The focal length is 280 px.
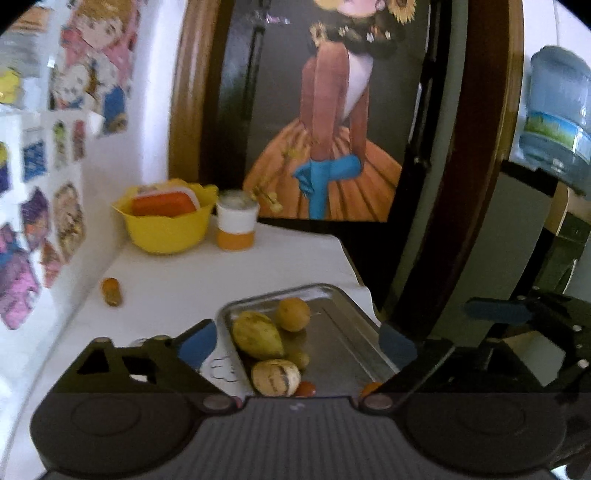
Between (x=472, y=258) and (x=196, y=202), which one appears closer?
(x=196, y=202)

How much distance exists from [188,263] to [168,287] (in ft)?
0.252

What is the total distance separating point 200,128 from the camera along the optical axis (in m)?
0.545

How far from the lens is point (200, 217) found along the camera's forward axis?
46.7 cm

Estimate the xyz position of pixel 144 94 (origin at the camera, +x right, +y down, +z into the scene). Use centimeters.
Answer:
(-34.4, -36.4, 46.4)

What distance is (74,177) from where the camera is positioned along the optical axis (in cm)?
28.5

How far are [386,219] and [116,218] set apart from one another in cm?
97.2

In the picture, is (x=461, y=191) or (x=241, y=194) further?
(x=461, y=191)

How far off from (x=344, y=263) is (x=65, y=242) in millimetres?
514

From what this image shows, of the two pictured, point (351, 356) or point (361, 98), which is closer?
point (351, 356)

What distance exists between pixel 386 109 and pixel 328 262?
2.159ft

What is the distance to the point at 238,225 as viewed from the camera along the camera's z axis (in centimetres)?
51.0

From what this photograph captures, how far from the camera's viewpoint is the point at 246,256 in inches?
20.95

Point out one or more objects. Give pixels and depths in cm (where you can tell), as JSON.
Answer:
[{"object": "white-and-orange cup", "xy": [236, 225], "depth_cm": 50.9}, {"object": "yellow-green fruit", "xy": [257, 334], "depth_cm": 30.6}, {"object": "round orange fruit", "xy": [294, 314], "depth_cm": 35.8}, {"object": "metal tray", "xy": [344, 332], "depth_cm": 38.1}, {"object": "sticker-covered wall", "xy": [44, 207]}, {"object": "pale striped fruit", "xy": [275, 377], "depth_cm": 26.0}]

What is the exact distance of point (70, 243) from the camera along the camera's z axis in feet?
0.952

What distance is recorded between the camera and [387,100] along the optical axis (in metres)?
0.826

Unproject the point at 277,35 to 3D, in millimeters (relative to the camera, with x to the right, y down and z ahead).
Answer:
(-60, -664, 624)

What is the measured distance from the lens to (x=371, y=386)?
28.6 cm
